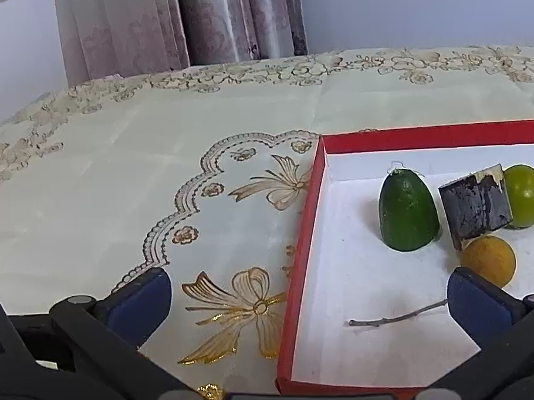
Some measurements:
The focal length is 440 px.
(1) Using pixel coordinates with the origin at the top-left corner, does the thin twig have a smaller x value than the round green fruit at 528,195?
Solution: yes
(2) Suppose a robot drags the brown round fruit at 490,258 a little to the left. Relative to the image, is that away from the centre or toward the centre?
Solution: toward the centre
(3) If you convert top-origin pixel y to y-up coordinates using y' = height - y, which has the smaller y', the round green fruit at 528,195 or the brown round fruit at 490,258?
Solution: the brown round fruit
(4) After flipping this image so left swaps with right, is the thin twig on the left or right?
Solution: left
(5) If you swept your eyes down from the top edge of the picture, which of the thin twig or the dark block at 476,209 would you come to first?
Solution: the dark block
